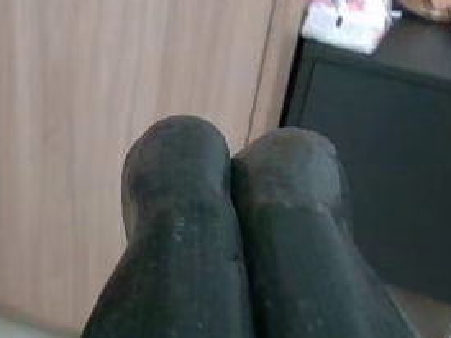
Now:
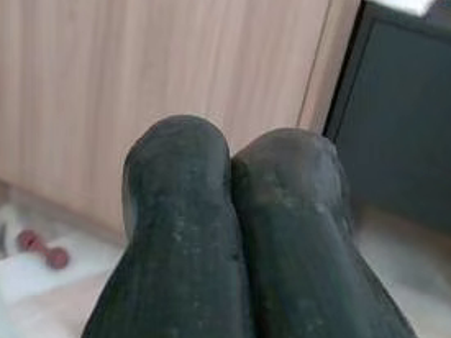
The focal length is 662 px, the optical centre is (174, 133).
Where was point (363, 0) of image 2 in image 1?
[300, 38]
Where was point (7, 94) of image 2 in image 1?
out of view
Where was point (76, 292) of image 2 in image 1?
out of view
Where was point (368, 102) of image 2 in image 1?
hidden
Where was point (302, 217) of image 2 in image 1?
on the gripper
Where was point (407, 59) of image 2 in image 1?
[356, 104]
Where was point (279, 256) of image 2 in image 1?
on the gripper
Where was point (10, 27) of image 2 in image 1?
out of view
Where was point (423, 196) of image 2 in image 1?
[385, 252]
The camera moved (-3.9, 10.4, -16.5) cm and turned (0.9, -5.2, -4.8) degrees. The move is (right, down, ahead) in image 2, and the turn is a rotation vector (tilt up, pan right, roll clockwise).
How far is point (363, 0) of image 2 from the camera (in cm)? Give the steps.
In image 1: (300, 38)
Lens distortion: small
Corrected for the turn = (300, 38) rotated by (-0.9, 5.2, 4.8) degrees = (370, 60)
Shift in y = 60 - 0 = 60 px
Pixels from centre = 60 - 133 = -73 px
Depth = (focal length * move down - pixels from centre * move ahead) / shift = (662 * 10.4 - (-73) * (-16.5)) / 60 = (6884.8 - 1204.5) / 60 = 5680.3 / 60 = 94.7 cm
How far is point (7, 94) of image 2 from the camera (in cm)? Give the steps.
In image 1: out of view, so can't triangulate
Depth by eye ≈ 109.2 cm
